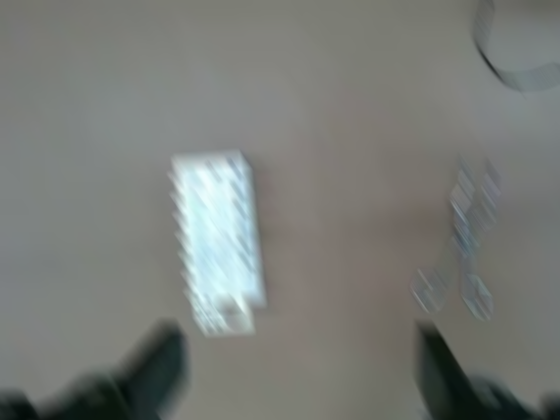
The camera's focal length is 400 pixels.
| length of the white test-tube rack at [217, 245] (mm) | 223 |
